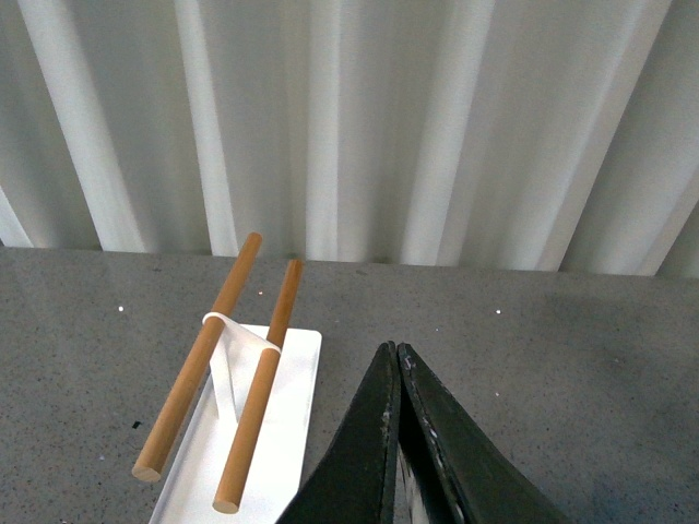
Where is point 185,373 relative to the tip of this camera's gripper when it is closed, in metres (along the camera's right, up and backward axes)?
(-0.111, -0.044, -0.169)

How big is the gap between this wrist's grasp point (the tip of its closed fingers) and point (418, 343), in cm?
42.2

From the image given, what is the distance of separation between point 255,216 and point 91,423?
0.320 m

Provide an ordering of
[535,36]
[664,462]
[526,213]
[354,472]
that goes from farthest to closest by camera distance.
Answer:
[526,213] → [535,36] → [664,462] → [354,472]

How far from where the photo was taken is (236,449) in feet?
0.854

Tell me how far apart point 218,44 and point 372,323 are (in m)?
0.360

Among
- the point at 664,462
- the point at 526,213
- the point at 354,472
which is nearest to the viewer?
the point at 354,472

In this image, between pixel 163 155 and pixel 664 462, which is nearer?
pixel 664 462

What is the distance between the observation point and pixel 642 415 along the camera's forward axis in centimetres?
44.6

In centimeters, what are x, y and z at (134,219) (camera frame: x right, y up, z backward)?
(-29.5, 6.7, -59.6)

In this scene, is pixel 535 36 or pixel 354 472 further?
pixel 535 36

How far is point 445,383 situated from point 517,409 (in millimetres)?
75

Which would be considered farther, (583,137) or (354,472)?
(583,137)

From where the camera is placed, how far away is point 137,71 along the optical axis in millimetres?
509

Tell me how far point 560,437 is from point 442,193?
31.9 centimetres

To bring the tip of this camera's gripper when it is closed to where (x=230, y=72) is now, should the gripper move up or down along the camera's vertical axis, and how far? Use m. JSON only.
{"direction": "up", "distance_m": 0.243}

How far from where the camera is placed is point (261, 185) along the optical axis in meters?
0.591

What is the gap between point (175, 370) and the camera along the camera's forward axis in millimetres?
453

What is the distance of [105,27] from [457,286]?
0.526 metres

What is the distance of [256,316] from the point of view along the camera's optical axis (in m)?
0.540

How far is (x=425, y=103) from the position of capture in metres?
0.528

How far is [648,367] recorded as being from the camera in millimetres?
503

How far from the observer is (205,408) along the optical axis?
0.416 metres

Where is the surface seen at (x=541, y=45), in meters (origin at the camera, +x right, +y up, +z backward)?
(0.222, 0.259, -0.500)

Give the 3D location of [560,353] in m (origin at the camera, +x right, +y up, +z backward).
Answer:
(0.251, -0.100, -0.513)

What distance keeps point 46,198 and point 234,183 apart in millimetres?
285

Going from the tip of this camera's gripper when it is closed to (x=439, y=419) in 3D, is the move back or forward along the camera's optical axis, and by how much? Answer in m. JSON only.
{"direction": "back", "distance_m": 0.029}
